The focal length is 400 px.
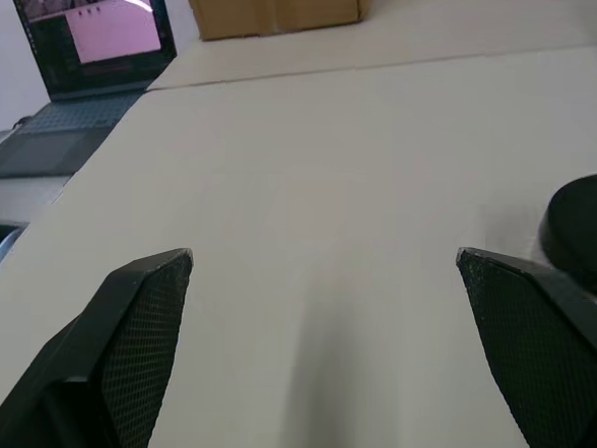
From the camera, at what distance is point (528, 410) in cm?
7.3

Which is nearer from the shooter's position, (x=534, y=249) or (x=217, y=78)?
(x=534, y=249)

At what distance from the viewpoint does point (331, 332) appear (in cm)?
15.9

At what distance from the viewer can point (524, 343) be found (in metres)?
0.075

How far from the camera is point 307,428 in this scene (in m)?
0.136

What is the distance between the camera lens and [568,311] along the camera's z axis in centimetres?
6.6

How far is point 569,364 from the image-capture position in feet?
0.209

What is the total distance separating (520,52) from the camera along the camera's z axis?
0.274m

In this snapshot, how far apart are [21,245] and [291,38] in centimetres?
29.8

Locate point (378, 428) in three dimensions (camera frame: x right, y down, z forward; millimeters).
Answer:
(26, 67, 131)

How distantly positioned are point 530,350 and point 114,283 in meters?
0.077

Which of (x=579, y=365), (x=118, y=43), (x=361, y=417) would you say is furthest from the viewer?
(x=118, y=43)

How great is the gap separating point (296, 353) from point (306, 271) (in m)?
0.038

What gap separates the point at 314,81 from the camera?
1.040ft

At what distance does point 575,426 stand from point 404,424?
0.247ft

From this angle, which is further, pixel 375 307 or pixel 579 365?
pixel 375 307

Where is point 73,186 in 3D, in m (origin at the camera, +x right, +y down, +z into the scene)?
(-0.160, -0.027, 0.278)

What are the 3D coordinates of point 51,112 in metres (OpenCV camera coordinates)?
(-0.475, -0.214, 0.745)

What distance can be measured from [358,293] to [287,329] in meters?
0.033

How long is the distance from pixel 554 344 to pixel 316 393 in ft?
0.310

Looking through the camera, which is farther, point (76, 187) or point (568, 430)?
point (76, 187)

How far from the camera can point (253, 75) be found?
351 mm

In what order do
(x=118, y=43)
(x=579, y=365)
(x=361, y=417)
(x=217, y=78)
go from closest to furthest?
(x=579, y=365), (x=361, y=417), (x=217, y=78), (x=118, y=43)
